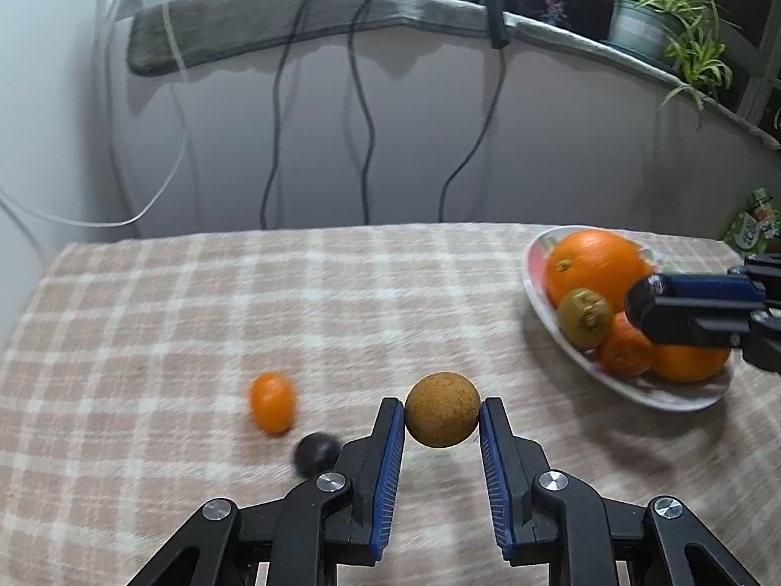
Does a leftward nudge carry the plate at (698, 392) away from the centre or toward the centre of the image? toward the centre
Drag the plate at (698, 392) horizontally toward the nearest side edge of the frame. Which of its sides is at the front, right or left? right
